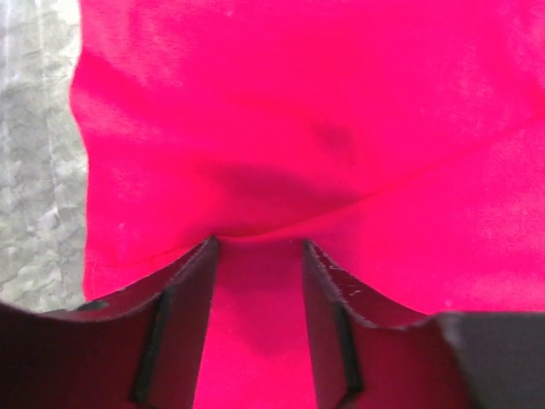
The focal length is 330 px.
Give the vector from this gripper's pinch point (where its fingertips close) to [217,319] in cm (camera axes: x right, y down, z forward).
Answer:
(-1.9, 3.5, 0.6)

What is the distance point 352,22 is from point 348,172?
5.8 cm

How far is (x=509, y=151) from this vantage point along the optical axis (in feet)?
0.450

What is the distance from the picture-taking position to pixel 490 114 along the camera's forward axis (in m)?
0.136

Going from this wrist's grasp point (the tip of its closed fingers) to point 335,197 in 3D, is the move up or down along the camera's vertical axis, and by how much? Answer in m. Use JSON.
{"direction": "up", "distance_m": 0.022}

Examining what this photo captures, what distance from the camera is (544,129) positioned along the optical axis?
136 mm

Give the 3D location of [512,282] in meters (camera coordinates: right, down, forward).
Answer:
(0.105, 0.033, 0.144)

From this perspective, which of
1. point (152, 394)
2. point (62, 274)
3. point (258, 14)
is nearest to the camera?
point (152, 394)

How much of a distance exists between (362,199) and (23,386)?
12.6 cm

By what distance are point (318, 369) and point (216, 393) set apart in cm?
8.4

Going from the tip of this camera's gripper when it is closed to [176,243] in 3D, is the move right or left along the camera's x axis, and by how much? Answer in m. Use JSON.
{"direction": "left", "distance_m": 0.036}

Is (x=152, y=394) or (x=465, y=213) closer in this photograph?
(x=152, y=394)

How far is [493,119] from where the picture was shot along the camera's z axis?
0.136 metres

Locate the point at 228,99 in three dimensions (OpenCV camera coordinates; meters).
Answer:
(-0.017, -0.043, 0.134)

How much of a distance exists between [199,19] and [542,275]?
7.05 inches

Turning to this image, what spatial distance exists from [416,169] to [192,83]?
0.326ft

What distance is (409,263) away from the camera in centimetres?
14.5

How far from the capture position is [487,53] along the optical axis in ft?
0.433

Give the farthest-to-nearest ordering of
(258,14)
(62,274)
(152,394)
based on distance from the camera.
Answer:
(62,274)
(258,14)
(152,394)

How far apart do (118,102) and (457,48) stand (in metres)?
0.137

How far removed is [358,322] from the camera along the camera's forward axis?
0.202ft

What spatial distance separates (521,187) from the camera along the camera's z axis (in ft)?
0.456

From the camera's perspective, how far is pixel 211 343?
156 millimetres

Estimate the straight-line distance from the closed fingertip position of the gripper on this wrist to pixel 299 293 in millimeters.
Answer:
30

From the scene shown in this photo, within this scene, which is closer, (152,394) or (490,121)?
(152,394)

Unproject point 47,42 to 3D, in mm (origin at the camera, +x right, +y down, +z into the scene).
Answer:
(-89, -65, 131)

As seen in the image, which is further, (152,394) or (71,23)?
(71,23)
